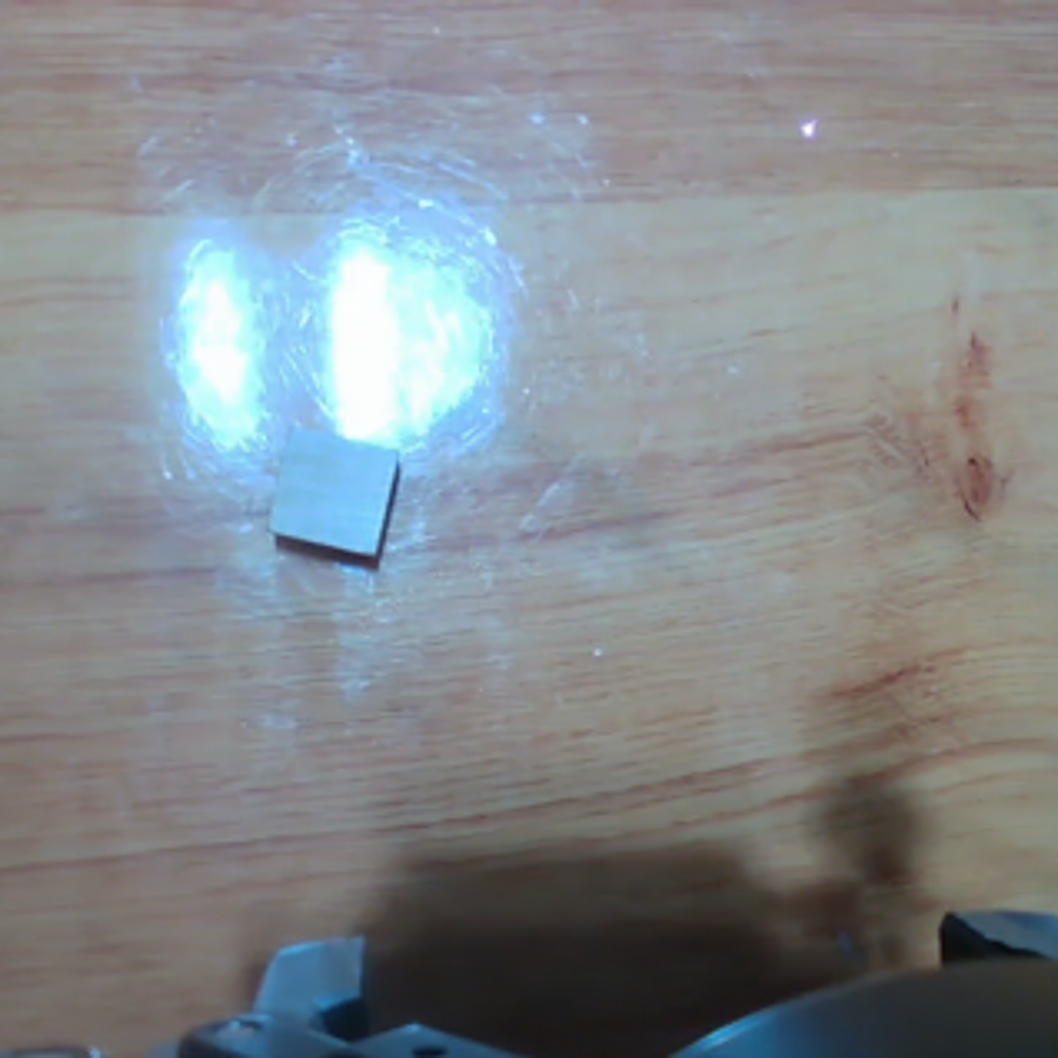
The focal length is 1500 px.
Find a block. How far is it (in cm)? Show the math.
Position in the image: (334, 497)
Edge pixels: (281, 480), (388, 506)
Apparent size = √((388 - 281)² + (506 - 480)²) = 110 px
True size ≈ 2.9 cm
Distance from the camera = focal length × true size / apparent size = 1500 × 2.9 / 110 = 39.5 cm
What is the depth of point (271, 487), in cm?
42.6
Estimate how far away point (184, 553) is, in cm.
42.7
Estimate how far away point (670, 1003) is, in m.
0.428
